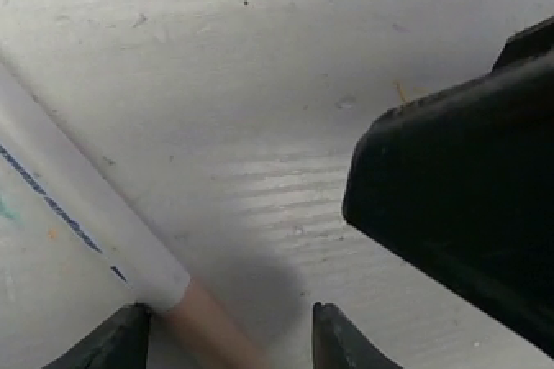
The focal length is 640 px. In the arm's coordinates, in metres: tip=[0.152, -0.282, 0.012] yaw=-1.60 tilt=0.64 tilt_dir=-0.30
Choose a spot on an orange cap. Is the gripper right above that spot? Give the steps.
Orange cap: pixel (217, 337)
Spot straight below the gripper: (227, 310)
Gap right in the image ≈ -0.003 m
Gap up in the image ≈ -0.006 m
Image right, in the arm's axes = (cos(yaw), sin(yaw)) = (cos(-1.60), sin(-1.60)) = (-0.029, -1.000)
Image up, in the arm's axes = (-sin(yaw), cos(yaw)) = (1.000, -0.029)
Move = gap right * image right + gap up * image up = -0.003 * (-0.029, -1.000) + (-0.006) * (1.000, -0.029) = (-0.006, 0.003) m
New position = tip + move = (0.152, -0.282) + (-0.006, 0.003) = (0.146, -0.279) m
Length of the move = sqrt((-0.006)^2 + 0.003^2) = 0.007 m
Lined up (within 0.02 m)? 0.007 < 0.02, so yes
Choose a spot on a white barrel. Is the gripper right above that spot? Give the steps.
White barrel: pixel (2, 127)
Spot straight below the gripper: (227, 310)
Gap right in the image ≈ -0.048 m
Gap up in the image ≈ 0.044 m
Image right, in the arm's axes = (cos(yaw), sin(yaw)) = (cos(-1.60), sin(-1.60)) = (-0.029, -1.000)
Image up, in the arm's axes = (-sin(yaw), cos(yaw)) = (1.000, -0.029)
Move = gap right * image right + gap up * image up = -0.048 * (-0.029, -1.000) + 0.044 * (1.000, -0.029) = (0.045, 0.047) m
New position = tip + move = (0.152, -0.282) + (0.045, 0.047) = (0.197, -0.235) m
Length of the move = sqrt(0.045^2 + 0.047^2) = 0.065 m
Lined up (within 0.02 m)? 0.065 >= 0.02, so no
